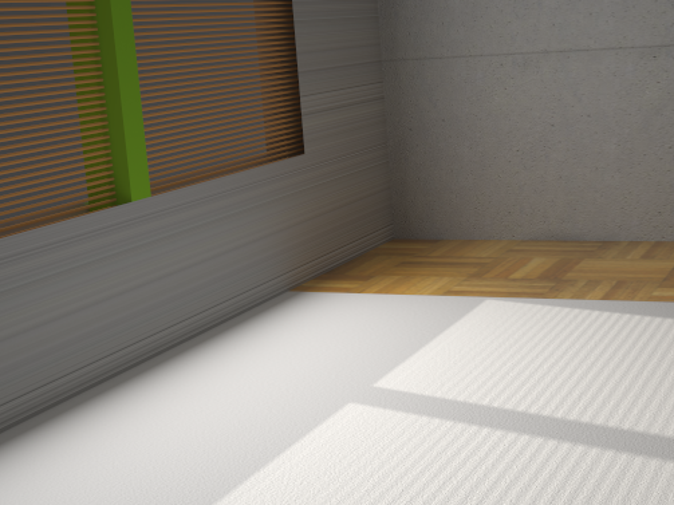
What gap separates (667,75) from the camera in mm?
6364

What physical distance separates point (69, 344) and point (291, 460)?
4.04ft

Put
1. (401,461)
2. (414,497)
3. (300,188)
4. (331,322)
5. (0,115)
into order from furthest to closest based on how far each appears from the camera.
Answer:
(300,188)
(331,322)
(0,115)
(401,461)
(414,497)

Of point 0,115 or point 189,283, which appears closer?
point 0,115

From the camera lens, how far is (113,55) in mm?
4761

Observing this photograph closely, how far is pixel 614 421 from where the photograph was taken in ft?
12.4

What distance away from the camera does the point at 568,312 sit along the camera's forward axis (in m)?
5.18

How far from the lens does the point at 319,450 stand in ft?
12.3

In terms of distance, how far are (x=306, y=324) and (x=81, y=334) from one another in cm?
113

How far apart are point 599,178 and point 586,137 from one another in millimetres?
248

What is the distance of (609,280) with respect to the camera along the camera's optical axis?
5725 mm

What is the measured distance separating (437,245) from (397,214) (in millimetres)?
407

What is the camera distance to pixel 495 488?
334cm

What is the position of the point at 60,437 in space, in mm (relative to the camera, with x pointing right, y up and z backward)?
(-933, -626, -4111)

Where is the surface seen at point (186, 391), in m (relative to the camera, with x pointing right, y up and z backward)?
(-0.56, -0.52, -4.50)

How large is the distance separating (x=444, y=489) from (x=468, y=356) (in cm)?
132

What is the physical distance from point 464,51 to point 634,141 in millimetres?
1120

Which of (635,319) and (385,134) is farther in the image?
(385,134)

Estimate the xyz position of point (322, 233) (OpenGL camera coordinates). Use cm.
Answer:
(-8, 10, -640)

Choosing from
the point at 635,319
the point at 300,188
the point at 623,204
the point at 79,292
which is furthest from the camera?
the point at 623,204

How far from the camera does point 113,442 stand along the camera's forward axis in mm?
4009

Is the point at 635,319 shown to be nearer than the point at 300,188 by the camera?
Yes

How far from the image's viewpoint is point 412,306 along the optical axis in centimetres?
554
